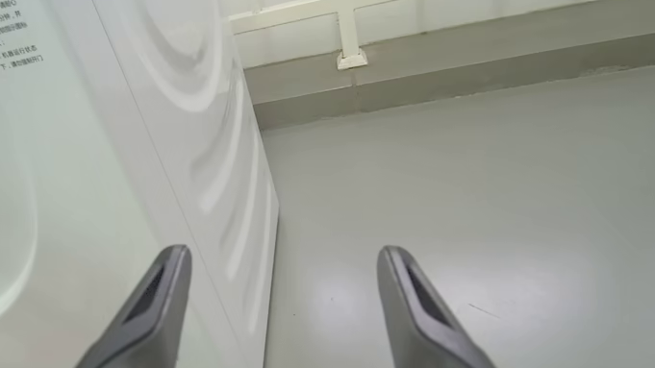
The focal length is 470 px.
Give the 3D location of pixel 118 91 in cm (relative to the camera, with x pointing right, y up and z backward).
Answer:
(-14.5, 6.4, -31.9)

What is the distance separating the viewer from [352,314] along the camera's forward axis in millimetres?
660

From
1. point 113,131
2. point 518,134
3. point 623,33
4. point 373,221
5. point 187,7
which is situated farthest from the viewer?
point 623,33

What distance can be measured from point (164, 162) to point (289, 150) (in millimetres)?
711

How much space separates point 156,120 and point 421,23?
3.647ft

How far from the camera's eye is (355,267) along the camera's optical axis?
73.8cm

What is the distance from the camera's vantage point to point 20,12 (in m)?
0.26

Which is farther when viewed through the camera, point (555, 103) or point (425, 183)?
point (555, 103)

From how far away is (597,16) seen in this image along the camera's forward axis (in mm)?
1226

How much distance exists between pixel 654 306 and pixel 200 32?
2.080 feet

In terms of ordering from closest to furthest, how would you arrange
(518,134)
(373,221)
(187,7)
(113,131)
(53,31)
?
(53,31), (113,131), (187,7), (373,221), (518,134)

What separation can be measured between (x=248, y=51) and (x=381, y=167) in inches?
22.81

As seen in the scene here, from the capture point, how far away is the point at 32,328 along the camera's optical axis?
0.40 metres

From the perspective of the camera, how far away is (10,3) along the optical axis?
9.96 inches

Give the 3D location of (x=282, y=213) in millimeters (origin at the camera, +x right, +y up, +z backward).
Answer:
(-88, -56, -888)

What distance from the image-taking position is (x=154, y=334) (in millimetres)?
77

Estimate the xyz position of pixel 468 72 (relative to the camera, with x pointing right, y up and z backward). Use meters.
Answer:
(0.309, 0.247, -1.127)

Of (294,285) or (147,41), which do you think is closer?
(147,41)

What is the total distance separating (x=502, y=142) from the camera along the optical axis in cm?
96.3

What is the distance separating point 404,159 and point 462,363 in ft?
2.98

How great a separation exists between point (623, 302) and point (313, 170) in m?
0.58

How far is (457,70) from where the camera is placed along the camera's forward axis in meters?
1.12

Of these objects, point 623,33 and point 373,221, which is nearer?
point 373,221
